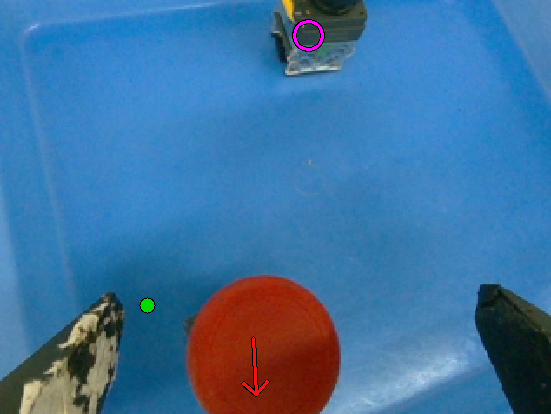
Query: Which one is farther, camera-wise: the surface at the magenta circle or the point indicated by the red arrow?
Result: the surface at the magenta circle
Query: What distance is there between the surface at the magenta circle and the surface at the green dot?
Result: 0.137 m
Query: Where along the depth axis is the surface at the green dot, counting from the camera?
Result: 0.171 m
